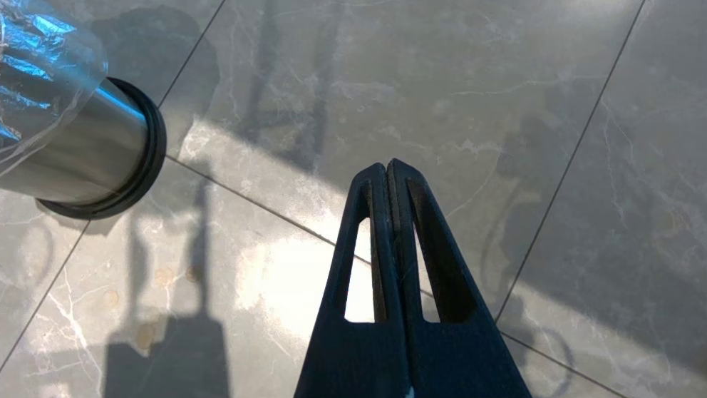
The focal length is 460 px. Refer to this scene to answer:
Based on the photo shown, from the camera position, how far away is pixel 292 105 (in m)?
0.689

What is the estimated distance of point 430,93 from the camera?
2.218 ft

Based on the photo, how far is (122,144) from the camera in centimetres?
61.7

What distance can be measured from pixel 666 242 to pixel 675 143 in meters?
0.141

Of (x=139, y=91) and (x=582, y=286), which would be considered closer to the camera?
(x=582, y=286)

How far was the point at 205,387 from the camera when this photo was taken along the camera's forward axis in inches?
24.61

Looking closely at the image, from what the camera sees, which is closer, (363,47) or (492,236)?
(492,236)

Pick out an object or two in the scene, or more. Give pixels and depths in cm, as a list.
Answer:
- bin (34,123): 43.7 cm

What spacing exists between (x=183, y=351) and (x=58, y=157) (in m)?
0.305

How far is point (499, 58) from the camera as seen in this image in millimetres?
678

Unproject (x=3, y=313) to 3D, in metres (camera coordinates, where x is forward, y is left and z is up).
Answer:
(0.664, 0.518, -0.169)

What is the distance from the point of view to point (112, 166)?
618 mm

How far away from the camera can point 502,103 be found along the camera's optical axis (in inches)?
26.17

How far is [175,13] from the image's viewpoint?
0.729 meters

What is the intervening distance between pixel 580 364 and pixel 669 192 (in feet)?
0.871

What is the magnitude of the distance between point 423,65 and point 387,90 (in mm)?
66

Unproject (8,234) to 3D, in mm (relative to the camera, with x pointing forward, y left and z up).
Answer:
(685, 526, -54)

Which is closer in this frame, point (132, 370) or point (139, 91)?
point (132, 370)
